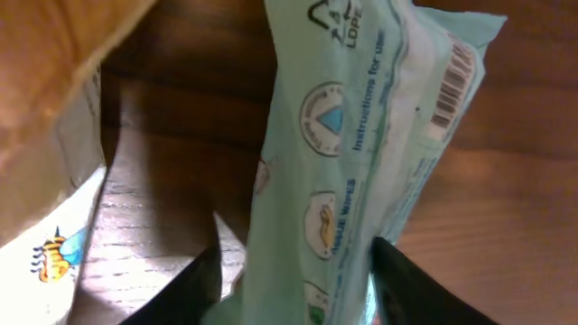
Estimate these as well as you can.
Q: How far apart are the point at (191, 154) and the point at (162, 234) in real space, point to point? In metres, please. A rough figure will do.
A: 0.03 metres
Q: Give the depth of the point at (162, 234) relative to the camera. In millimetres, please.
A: 93 millimetres
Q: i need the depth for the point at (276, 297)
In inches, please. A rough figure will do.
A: 3 inches
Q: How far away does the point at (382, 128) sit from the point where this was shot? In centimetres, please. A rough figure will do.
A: 8 centimetres
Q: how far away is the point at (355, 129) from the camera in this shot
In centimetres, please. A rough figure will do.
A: 8 centimetres
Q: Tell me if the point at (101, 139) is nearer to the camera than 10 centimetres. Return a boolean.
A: true
